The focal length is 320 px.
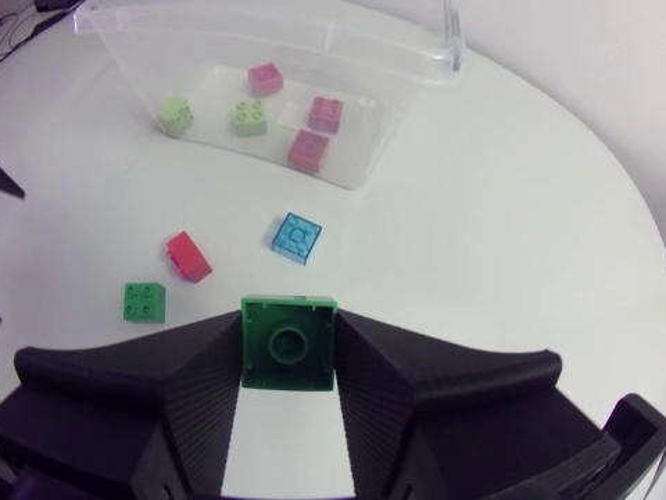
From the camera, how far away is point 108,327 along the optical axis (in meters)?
0.22

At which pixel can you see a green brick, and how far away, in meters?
(287,353), 0.098 meters

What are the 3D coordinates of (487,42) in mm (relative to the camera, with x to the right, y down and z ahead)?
(290, -357, 423)

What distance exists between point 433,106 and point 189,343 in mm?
396

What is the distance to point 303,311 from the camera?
0.10 meters

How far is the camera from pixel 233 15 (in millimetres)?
127

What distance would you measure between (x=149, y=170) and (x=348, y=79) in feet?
0.76

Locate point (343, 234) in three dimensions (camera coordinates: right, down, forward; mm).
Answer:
(9, -14, 282)

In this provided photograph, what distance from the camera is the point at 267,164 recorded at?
298 millimetres

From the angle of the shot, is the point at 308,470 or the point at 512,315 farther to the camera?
the point at 512,315

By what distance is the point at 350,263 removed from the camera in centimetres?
27.4

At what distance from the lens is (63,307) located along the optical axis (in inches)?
8.58

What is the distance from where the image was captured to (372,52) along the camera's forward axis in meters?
0.13

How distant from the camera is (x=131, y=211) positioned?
262 mm

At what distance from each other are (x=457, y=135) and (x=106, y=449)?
40.3cm

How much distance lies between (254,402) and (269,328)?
0.531 feet

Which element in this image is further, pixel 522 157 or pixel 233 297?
pixel 522 157

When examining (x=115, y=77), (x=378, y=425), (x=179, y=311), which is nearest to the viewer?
(x=378, y=425)
